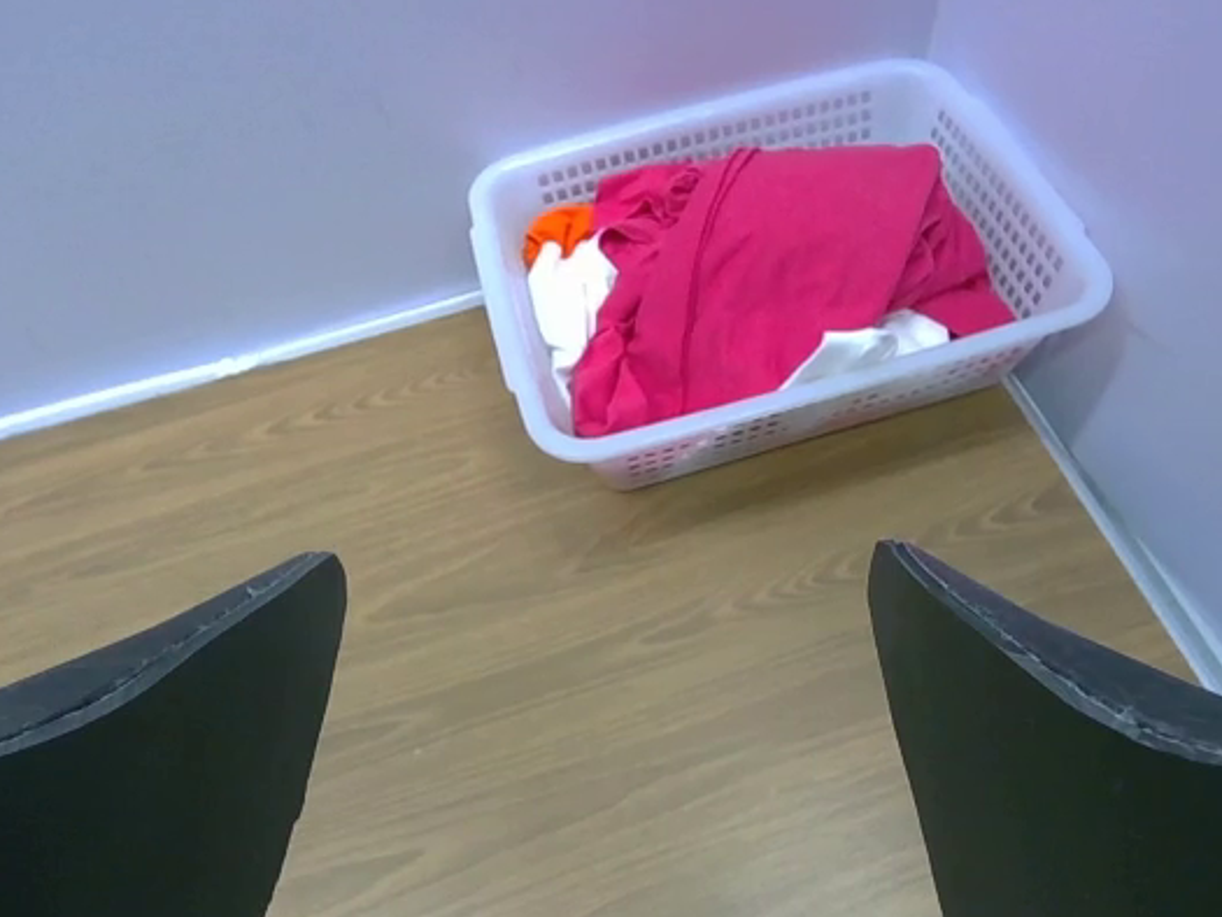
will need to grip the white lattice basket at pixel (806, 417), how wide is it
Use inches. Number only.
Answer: 13.9
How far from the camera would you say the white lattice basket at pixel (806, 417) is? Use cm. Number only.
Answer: 54.6
